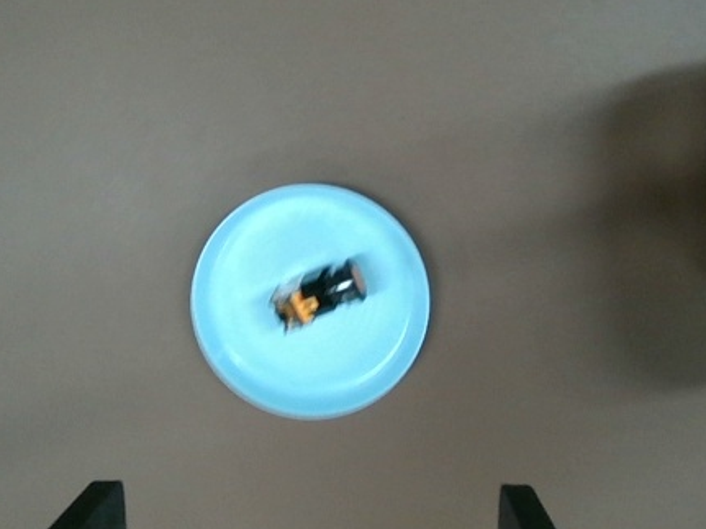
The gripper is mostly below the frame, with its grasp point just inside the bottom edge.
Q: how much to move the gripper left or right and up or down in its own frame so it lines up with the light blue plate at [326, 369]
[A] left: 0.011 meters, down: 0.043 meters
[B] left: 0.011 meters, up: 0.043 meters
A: [A]
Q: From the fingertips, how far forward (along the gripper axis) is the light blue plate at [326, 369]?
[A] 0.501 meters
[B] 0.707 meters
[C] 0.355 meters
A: [C]
